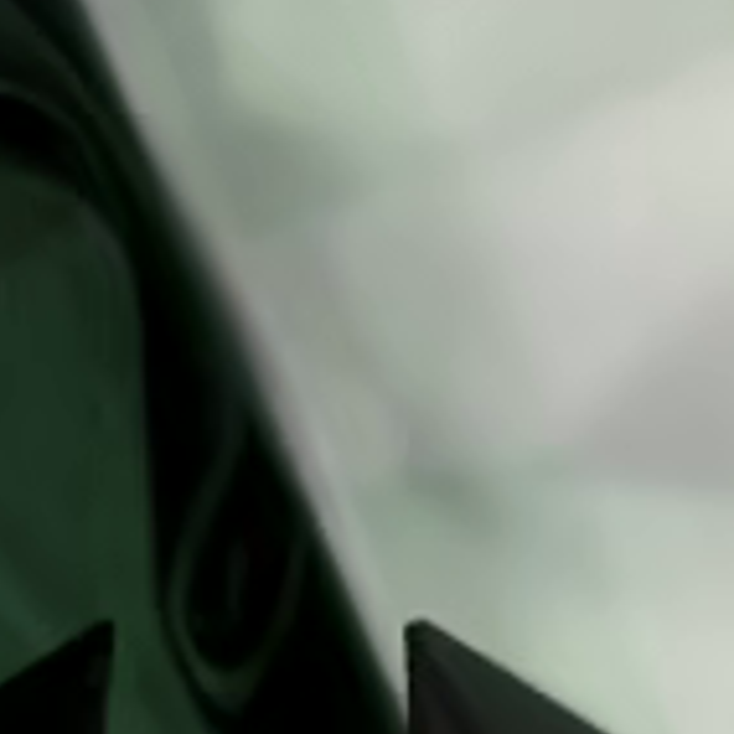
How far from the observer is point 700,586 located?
0.181 m

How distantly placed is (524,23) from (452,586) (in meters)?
0.096

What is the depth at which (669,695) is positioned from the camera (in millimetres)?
192

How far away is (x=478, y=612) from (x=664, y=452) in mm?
49

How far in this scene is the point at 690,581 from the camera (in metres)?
0.182

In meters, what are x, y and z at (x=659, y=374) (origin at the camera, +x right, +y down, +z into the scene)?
(0.041, 0.001, 0.172)

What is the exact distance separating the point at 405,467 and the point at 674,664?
5.3cm

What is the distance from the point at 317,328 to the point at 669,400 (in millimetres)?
60

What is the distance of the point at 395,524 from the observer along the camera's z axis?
21.0 cm

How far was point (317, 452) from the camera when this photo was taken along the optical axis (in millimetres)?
214

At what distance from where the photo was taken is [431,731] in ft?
0.583

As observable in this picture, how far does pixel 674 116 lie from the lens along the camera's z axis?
158mm

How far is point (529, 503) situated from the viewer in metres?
0.193

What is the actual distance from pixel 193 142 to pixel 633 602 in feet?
0.342

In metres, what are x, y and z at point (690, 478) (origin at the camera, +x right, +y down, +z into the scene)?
(0.046, 0.016, 0.176)

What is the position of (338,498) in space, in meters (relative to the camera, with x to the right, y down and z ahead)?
(-0.005, 0.024, 0.215)

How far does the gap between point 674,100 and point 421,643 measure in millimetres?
87

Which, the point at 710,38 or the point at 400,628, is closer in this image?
the point at 710,38

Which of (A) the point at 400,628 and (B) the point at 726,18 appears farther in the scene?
(A) the point at 400,628

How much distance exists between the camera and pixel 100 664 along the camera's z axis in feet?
0.564
